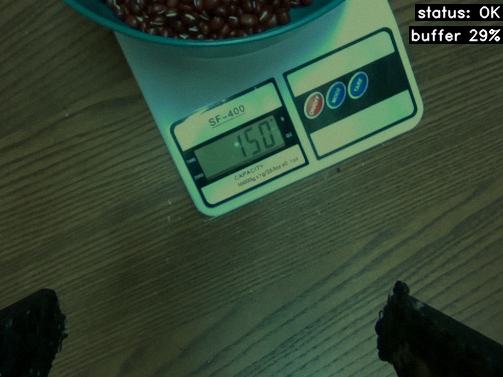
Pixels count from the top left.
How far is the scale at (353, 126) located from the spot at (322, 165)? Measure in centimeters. 3.0 centimetres.
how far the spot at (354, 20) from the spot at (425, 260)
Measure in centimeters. 16.1 centimetres.
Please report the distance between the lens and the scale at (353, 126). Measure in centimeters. 21.1 centimetres.
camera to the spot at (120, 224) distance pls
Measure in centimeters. 22.0 centimetres.
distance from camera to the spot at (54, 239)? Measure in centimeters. 21.7 centimetres.
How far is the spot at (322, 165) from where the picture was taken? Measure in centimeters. 21.3 centimetres.
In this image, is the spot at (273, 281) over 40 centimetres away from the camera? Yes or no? No.
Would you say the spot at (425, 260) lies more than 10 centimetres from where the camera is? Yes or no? Yes.
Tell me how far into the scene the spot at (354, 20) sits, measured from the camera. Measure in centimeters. 20.1 centimetres.
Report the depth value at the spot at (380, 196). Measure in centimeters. 23.1 centimetres.
